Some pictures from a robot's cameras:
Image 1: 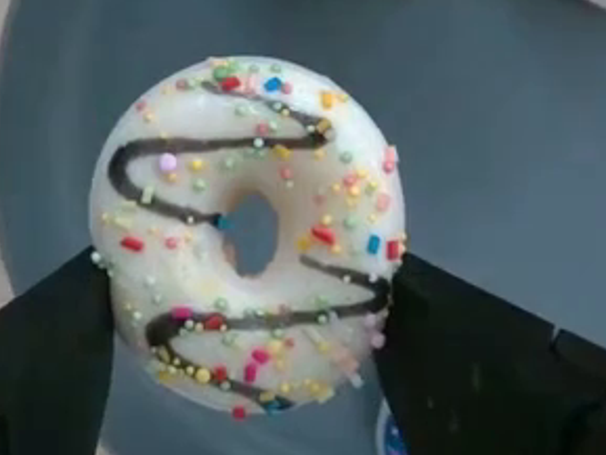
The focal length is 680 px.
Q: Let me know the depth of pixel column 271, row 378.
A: about 9.2 cm
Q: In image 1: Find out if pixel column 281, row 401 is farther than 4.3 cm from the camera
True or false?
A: true
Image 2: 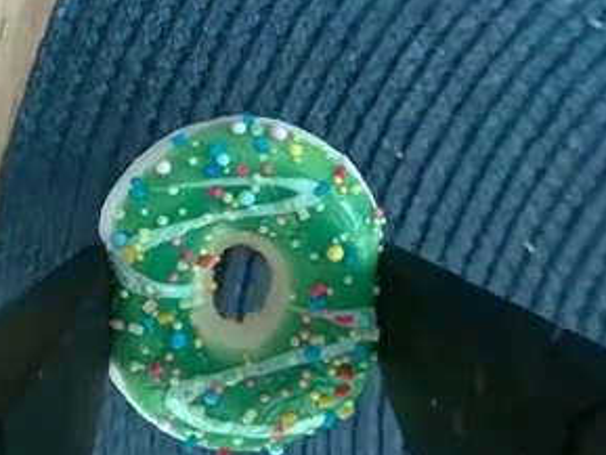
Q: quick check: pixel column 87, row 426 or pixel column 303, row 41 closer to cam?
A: pixel column 87, row 426
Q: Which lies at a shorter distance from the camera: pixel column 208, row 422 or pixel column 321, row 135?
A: pixel column 208, row 422
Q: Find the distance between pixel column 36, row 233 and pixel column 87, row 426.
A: about 5.0 cm
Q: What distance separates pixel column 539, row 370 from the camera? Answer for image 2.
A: about 7.2 cm
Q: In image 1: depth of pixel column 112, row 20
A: about 13.0 cm
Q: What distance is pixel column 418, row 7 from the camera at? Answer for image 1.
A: about 14.1 cm
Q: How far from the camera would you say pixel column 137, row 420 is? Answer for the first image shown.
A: about 15.3 cm
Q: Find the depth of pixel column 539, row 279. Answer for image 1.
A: about 16.2 cm
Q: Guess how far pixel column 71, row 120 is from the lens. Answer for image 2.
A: about 12.2 cm
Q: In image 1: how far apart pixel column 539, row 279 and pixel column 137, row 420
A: about 9.5 cm
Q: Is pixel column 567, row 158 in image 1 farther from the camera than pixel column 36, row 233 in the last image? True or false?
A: true
